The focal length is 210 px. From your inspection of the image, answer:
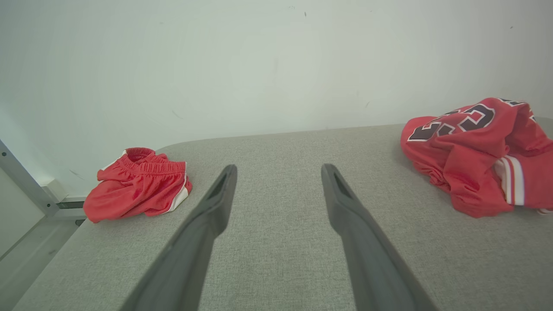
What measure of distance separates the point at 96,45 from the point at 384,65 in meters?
0.80

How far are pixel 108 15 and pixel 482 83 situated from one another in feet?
3.53

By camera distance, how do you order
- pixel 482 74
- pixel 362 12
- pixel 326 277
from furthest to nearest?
pixel 482 74 → pixel 362 12 → pixel 326 277

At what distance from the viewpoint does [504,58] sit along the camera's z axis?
0.56 m

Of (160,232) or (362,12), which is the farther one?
(362,12)

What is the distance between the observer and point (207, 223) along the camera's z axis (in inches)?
3.06

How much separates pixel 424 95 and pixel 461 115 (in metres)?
0.42

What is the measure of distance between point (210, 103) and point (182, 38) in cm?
18.2

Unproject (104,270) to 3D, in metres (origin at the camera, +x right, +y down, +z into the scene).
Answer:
(-0.214, 0.132, 0.252)

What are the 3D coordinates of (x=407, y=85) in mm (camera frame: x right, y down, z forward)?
(391, -234, 607)

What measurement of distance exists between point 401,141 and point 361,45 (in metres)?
0.35

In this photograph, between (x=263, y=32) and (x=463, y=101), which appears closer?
(x=263, y=32)

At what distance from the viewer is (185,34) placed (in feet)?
1.78

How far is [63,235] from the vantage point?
0.77m

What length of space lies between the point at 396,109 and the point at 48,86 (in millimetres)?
1084

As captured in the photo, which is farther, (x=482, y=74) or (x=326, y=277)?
(x=482, y=74)

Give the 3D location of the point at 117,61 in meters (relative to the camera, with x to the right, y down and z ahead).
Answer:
(-0.445, -0.291, 0.574)

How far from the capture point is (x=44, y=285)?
245 millimetres

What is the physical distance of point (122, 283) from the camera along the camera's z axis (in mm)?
237

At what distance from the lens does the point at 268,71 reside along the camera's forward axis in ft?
1.93

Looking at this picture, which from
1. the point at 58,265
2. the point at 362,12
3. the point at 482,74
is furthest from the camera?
the point at 482,74

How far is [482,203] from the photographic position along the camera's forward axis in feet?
0.79

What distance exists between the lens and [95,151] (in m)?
0.72
